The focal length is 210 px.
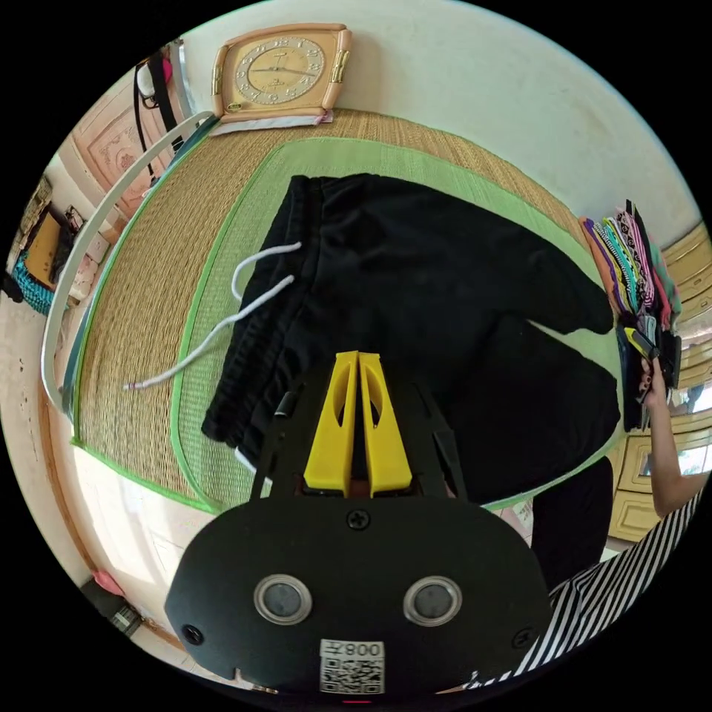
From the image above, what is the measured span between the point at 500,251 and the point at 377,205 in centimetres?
25.1

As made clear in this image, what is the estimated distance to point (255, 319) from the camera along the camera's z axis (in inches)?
8.52

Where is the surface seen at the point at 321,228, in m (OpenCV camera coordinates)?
(-0.052, -0.184, 0.247)

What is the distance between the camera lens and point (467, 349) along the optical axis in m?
0.249

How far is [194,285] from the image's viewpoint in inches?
9.12

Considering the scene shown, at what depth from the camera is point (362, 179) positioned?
0.858 feet

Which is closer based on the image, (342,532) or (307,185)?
(342,532)

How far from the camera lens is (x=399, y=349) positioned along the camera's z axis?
236mm

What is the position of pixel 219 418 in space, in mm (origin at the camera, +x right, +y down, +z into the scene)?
(-154, 61, 196)

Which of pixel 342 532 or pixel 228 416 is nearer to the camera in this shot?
pixel 342 532

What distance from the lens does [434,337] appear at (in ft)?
0.804

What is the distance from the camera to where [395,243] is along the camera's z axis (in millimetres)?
264

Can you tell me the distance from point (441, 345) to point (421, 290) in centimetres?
7.7

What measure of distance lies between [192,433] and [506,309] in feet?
1.568

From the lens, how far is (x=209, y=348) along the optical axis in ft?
0.721

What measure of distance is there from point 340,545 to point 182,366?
0.282m

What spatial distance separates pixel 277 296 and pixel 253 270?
2.87 inches

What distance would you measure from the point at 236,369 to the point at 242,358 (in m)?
0.014

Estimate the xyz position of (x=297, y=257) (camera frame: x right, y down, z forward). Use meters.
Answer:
(-0.078, -0.131, 0.234)

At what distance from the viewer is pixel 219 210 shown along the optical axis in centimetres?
25.5
